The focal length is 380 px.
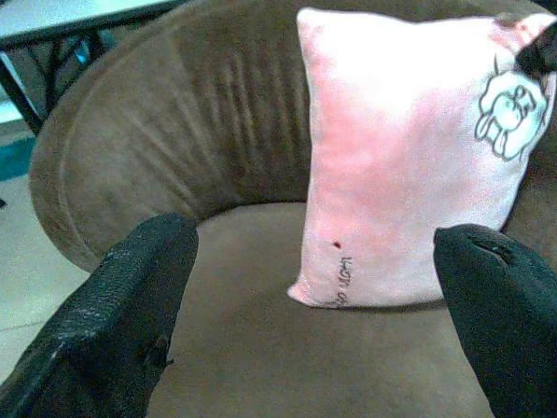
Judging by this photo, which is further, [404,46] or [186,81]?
[186,81]

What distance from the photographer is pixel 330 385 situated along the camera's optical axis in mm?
470

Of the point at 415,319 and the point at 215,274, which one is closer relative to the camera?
the point at 415,319

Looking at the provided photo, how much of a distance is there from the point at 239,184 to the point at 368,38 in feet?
1.36

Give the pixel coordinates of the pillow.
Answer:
(399, 167)

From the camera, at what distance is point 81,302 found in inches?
2.47

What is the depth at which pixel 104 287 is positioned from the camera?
6.6cm

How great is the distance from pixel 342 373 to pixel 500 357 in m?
0.44

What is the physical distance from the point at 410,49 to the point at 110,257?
366 mm

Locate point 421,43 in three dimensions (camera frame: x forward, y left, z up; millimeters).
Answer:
(365, -138, 160)

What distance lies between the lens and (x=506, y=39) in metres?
0.36

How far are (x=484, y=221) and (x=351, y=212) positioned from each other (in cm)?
14.7

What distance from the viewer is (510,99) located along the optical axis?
1.189ft

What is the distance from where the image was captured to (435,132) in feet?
1.21

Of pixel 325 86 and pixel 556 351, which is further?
pixel 325 86

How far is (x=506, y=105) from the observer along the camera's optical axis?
0.36 m

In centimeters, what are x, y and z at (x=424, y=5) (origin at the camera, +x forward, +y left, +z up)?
(54.1, -21.0, 29.2)

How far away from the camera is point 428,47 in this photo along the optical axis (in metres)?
0.36
